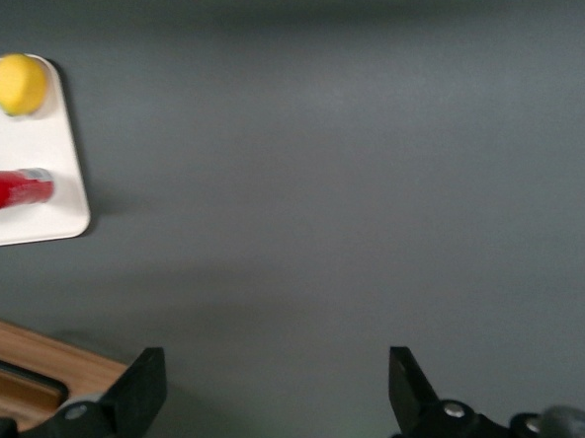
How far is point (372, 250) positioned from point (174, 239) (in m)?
0.307

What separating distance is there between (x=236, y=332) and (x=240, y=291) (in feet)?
0.233

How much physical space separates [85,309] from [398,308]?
501 mm

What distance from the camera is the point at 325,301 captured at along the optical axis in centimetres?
60.7

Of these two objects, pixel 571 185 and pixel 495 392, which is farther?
pixel 495 392

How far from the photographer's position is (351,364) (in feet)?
2.050

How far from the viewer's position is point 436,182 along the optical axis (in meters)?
0.580

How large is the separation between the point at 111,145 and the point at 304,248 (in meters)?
0.328

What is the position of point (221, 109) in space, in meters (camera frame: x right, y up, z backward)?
(-0.104, 0.160, -0.561)

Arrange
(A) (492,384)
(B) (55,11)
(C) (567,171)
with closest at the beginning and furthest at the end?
(B) (55,11), (C) (567,171), (A) (492,384)

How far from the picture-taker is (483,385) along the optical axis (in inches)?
24.93

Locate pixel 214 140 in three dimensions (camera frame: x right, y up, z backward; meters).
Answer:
(-0.115, 0.116, -0.567)

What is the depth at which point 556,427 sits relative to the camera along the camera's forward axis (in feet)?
0.281

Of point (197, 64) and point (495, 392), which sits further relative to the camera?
point (495, 392)

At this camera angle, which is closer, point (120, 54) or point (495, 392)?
point (120, 54)

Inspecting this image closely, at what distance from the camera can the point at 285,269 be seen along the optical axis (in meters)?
0.599

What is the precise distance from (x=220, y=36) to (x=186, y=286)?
1.238ft

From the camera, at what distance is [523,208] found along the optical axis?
23.17 inches

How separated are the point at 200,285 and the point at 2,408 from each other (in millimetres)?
280

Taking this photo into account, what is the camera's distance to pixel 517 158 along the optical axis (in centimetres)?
57.6

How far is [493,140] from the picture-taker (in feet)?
1.877

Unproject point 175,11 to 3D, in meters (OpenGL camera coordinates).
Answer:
(-0.166, 0.295, -0.540)

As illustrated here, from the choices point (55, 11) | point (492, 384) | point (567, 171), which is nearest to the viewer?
point (55, 11)
